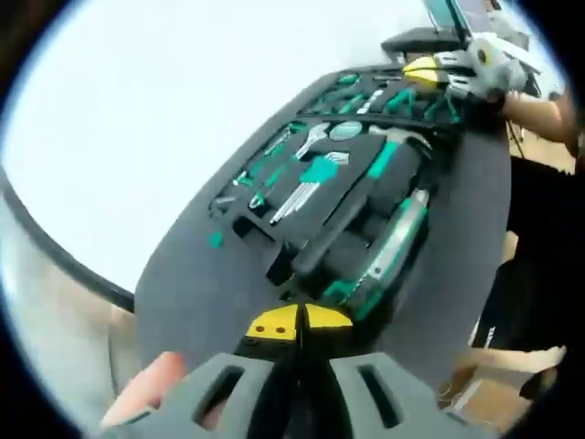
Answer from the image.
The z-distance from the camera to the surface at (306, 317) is 9 cm.
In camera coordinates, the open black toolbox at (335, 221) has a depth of 19 cm.
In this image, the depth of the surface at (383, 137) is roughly 23 cm.
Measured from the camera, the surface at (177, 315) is 28 cm away.
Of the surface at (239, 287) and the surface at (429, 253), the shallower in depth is the surface at (429, 253).
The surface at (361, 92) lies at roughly 34 cm from the camera.
